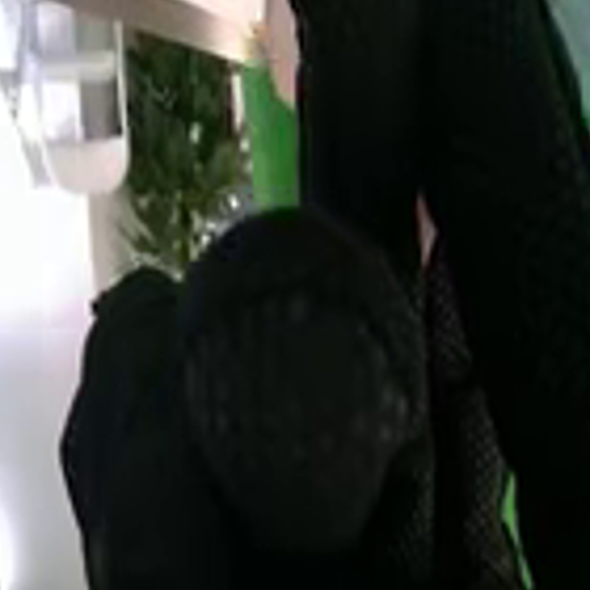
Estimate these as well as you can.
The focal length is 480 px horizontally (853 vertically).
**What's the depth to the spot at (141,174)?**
It's 2.702 metres away.

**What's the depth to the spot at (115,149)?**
It's 2.504 metres away.

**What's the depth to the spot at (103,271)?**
It's 2.648 metres away.

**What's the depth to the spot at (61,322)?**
It's 2.720 metres away.

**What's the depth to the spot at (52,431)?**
It's 2.808 metres away.

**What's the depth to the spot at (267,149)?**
It's 1.321 metres away.

